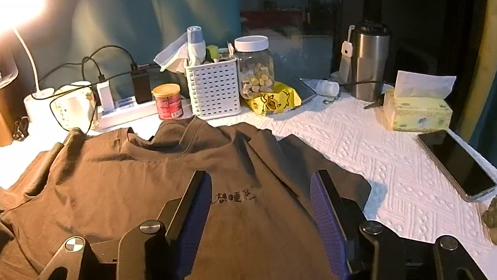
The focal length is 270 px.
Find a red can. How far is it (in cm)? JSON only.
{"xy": [169, 101], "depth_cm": 50.1}
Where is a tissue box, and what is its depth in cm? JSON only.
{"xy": [404, 113], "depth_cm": 41.6}
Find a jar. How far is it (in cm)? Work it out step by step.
Position in the image: (255, 62)
Endpoints: (238, 68), (273, 64)
Size in pixels = sqrt((273 - 238)^2 + (68 - 64)^2) = 35 px
Real size ≈ 6.6 cm
Distance = focal length * real size / size in pixels = 270 * 6.6 / 35 = 50.9 cm
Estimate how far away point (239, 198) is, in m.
0.315
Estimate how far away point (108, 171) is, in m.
0.368
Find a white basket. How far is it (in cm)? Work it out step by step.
Position in the image: (212, 84)
Endpoints: (189, 94), (238, 85)
Size in pixels = sqrt((238 - 189)^2 + (94 - 85)^2) = 50 px
Real size ≈ 9.4 cm
Distance = focal length * real size / size in pixels = 270 * 9.4 / 50 = 50.8 cm
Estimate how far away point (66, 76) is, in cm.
51.5
